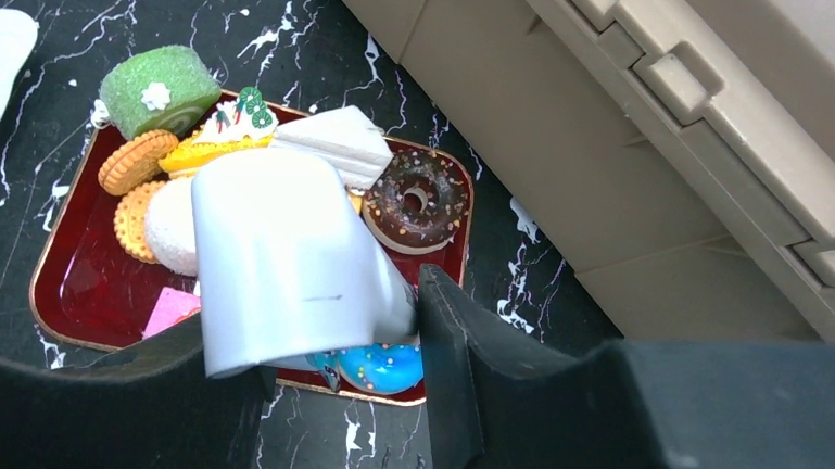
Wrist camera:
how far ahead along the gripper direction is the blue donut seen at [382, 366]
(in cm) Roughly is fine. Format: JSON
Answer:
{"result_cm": 2}
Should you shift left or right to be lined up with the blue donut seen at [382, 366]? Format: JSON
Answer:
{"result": "right"}
